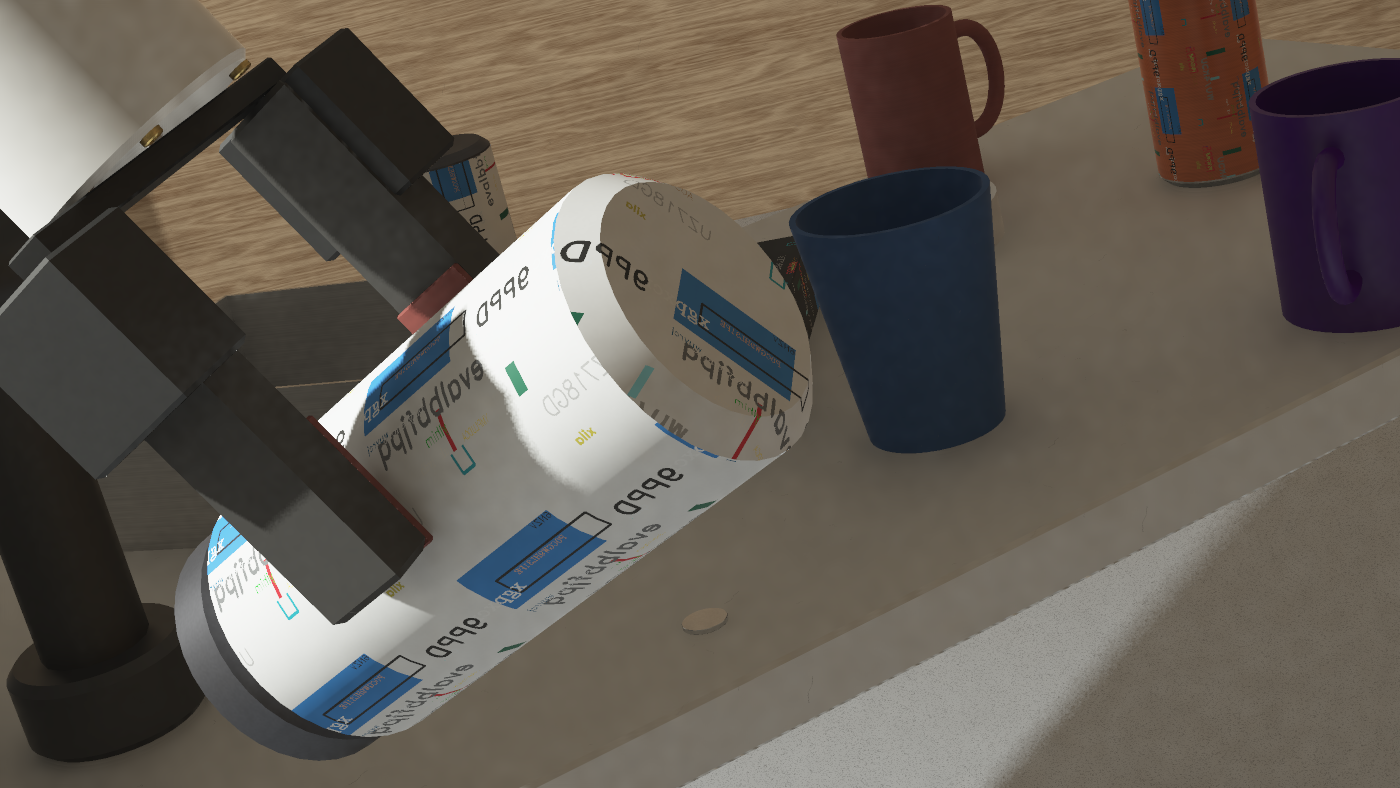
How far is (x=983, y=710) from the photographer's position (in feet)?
7.431

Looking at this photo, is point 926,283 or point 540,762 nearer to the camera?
point 540,762

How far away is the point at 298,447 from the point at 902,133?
92.2 centimetres

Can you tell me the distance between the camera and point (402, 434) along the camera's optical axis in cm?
44.1

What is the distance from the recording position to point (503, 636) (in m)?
0.463

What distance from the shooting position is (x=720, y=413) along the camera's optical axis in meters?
0.416

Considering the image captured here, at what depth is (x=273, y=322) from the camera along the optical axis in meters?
1.211

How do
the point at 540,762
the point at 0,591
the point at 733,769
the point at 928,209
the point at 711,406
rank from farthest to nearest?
the point at 733,769 > the point at 0,591 > the point at 928,209 > the point at 540,762 > the point at 711,406

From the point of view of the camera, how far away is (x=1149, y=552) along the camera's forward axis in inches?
98.34

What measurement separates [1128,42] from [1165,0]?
9.282ft

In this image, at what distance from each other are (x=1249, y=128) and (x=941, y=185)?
0.288 m

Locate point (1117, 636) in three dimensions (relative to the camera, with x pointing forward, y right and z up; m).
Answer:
(2.340, 0.427, -0.248)

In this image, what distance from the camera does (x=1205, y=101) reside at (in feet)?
4.012

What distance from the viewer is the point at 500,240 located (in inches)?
46.00

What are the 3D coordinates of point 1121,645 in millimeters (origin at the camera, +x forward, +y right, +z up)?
(2320, 427, -255)

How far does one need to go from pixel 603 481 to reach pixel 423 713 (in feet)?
0.315

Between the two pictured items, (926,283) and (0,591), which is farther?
(0,591)
